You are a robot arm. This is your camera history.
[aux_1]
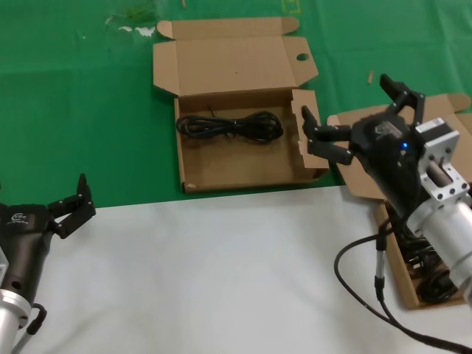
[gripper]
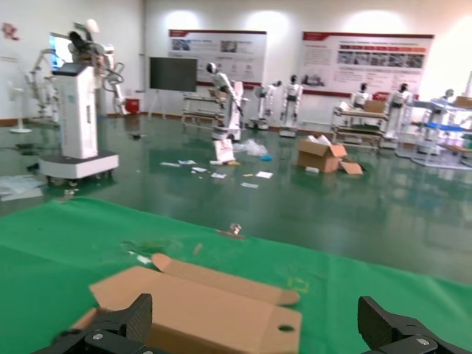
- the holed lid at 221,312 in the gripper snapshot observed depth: 1.5 feet.
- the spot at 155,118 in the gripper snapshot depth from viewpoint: 22.8 feet.
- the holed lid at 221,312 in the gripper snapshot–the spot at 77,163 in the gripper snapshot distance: 9.0 feet.
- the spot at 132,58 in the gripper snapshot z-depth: 21.8 feet.
